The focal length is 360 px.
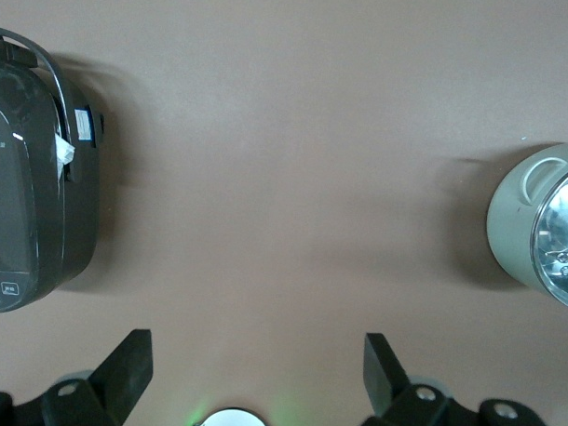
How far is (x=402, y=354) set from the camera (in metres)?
0.690

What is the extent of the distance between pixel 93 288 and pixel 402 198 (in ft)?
1.954

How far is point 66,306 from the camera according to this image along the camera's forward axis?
686 mm

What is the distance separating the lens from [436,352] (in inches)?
27.02

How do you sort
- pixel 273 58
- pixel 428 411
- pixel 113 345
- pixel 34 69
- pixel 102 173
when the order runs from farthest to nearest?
pixel 113 345 > pixel 102 173 > pixel 273 58 > pixel 34 69 > pixel 428 411

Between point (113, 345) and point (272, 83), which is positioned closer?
point (272, 83)

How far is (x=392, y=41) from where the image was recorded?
1.914ft

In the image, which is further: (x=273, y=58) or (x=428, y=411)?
(x=273, y=58)

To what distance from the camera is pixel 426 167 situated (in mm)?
620

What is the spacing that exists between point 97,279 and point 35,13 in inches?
18.25

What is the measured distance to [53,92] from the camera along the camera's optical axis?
1.568ft

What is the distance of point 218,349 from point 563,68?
77.5 cm

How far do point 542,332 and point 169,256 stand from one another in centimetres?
71.1

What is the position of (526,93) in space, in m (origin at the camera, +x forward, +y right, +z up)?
(0.594, 0.400, 0.197)

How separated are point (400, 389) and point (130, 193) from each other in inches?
24.38

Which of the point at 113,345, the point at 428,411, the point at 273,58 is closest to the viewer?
the point at 428,411

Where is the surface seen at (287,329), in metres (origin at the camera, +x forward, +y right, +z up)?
(0.686, 0.006, -0.223)

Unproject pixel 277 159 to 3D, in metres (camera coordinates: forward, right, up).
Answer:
(0.622, -0.011, 0.092)

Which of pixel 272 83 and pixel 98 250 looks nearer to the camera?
pixel 272 83

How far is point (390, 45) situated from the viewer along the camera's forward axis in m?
0.584

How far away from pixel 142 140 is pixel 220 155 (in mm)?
137

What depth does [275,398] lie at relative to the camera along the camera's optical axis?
716mm

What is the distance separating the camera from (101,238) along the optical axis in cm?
65.8
